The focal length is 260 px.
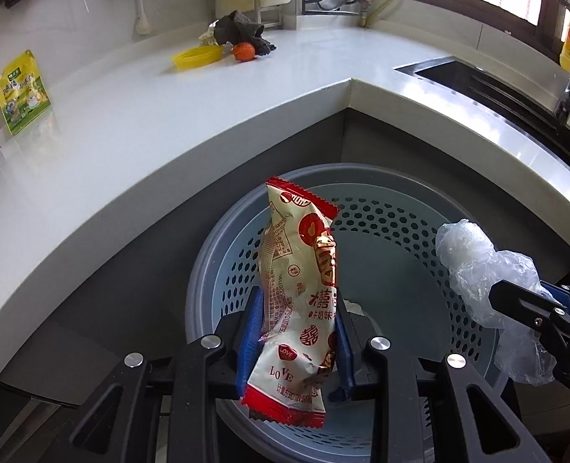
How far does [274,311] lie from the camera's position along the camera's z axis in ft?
0.366

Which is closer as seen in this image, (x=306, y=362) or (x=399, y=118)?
(x=306, y=362)

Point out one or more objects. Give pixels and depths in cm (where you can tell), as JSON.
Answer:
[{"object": "yellow dish", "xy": [195, 57], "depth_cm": 27.2}, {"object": "small orange fruit", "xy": [244, 51], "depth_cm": 26.7}, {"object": "dark cloth", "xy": [241, 29], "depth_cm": 27.0}, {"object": "yellow-green pouch", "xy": [23, 94]}, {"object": "white countertop", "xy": [136, 125], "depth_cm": 18.5}]

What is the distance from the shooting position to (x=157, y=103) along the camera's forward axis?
0.211m

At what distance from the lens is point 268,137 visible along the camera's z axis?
20.2 centimetres

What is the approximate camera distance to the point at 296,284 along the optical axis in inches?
4.46

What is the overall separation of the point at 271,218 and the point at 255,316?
5.3 cm

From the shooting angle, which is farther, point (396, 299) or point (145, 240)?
point (396, 299)

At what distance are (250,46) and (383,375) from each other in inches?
14.02

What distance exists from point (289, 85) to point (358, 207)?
14.7 centimetres

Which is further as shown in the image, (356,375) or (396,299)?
(396,299)

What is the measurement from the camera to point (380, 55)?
326 mm

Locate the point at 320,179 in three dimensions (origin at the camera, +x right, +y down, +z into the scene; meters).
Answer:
(0.034, -0.050, 0.244)

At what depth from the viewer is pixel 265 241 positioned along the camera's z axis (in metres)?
0.133

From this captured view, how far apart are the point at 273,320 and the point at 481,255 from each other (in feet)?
0.432

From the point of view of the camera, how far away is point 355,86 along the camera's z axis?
23.8cm

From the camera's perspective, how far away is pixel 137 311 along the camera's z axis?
18.9cm

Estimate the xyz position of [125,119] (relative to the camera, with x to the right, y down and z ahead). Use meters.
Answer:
(-0.157, -0.108, 0.198)
